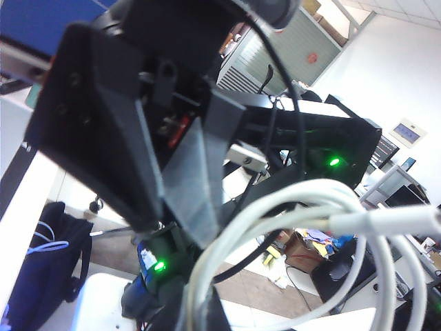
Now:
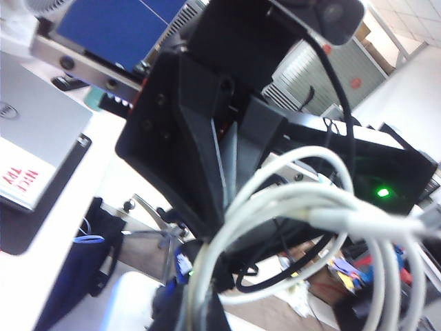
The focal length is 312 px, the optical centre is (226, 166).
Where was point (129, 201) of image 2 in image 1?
[95, 202]
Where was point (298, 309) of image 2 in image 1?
[277, 282]
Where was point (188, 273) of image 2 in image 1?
[153, 268]
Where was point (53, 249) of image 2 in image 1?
[7, 262]
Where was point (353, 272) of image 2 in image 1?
[326, 239]
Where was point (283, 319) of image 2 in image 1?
[265, 294]
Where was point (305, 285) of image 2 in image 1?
[282, 259]
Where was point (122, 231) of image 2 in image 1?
[92, 232]
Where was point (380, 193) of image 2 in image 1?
[332, 163]
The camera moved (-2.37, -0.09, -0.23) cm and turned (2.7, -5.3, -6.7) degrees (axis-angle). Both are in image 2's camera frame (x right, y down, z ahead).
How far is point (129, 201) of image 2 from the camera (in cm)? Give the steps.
In image 1: (95, 202)
Lens distortion: small
With the camera's turn undone = (95, 202) rotated by (-2.7, 5.3, 6.7) degrees = (123, 202)
Shift in x = 123 − 129 = -6 px, too small to triangulate
Depth by eye ≈ 173.4 cm
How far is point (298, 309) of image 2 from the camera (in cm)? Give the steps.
In image 1: (277, 282)
Lens distortion: small
With the camera's turn undone = (277, 282) rotated by (-2.7, 5.3, 6.7) degrees = (293, 308)
Shift in x = 293 − 298 = -5 px, too small to triangulate
Depth by eye ≈ 217.6 cm
